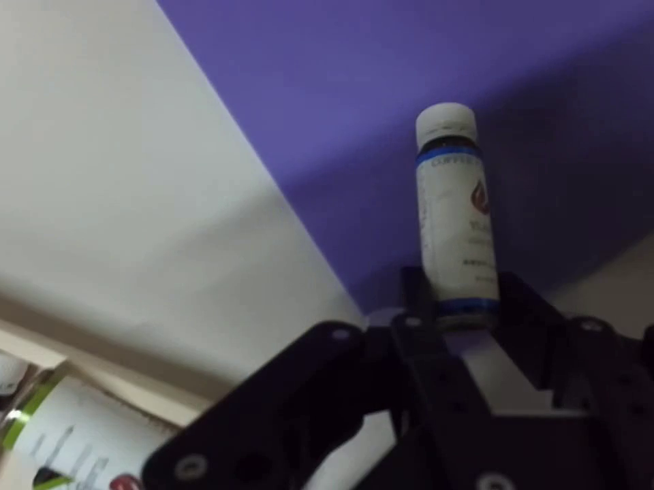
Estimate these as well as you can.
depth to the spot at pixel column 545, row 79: 0.207 m
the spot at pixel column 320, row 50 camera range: 0.218 m
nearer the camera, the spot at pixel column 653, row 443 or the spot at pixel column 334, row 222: The spot at pixel column 653, row 443
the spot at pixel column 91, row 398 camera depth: 0.169 m
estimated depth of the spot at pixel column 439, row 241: 0.152 m
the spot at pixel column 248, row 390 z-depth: 0.100 m
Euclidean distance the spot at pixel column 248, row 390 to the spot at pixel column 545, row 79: 0.182 m
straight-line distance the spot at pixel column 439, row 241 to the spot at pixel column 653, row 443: 0.087 m
